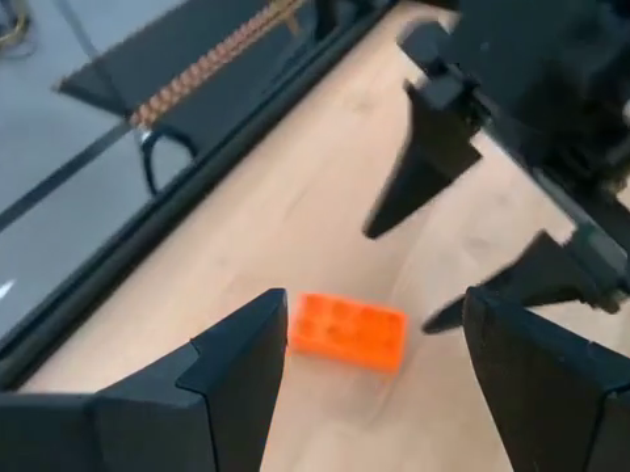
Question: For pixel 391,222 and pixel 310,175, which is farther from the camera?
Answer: pixel 310,175

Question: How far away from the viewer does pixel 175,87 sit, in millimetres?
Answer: 1772 millimetres

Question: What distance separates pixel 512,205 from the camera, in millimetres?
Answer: 319 millimetres

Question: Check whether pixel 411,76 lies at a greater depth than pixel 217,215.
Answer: yes

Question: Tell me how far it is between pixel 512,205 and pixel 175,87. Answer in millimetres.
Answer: 1725 millimetres

